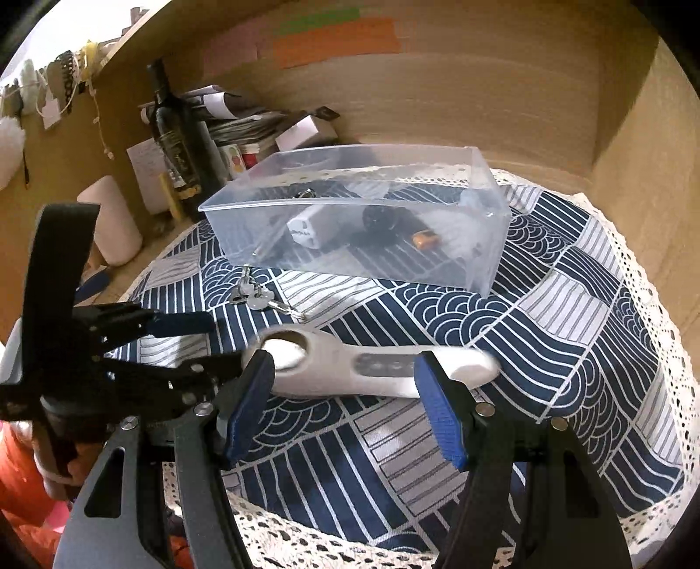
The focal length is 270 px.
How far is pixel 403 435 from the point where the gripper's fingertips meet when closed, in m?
0.05

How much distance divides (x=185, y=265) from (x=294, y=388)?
236mm

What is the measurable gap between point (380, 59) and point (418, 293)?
348 millimetres

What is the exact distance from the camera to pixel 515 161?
0.32 meters

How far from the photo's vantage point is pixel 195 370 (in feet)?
0.40

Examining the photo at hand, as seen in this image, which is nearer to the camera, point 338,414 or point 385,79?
point 338,414

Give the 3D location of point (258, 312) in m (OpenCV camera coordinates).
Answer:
(-0.070, 0.019, 0.214)

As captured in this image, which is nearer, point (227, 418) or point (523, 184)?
point (227, 418)

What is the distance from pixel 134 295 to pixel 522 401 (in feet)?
1.28

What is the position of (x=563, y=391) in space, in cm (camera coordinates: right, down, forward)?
(13.8, 6.4, 11.9)

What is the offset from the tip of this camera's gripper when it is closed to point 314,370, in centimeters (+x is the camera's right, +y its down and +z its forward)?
(-1.6, 0.4, 0.2)

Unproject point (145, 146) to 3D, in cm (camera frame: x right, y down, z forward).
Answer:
(-35.3, -25.5, 33.3)

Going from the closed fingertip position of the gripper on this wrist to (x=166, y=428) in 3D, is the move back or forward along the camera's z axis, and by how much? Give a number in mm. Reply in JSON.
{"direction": "back", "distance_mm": 64}

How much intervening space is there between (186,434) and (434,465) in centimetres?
11.7

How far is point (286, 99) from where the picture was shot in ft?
1.22

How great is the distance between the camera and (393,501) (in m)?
0.10

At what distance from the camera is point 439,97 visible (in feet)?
0.98

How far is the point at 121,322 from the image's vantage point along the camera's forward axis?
133 mm

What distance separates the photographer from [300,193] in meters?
0.36

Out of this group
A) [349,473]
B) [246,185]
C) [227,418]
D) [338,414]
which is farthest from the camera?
[246,185]

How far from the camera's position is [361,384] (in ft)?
0.44

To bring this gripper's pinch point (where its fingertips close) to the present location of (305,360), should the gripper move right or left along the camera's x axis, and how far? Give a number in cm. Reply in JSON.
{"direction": "left", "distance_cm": 2.1}

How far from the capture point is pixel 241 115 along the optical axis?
34.8cm

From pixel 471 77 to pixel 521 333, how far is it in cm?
34.6

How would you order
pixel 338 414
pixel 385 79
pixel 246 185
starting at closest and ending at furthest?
pixel 338 414, pixel 246 185, pixel 385 79

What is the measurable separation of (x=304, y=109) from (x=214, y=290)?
34.1 cm
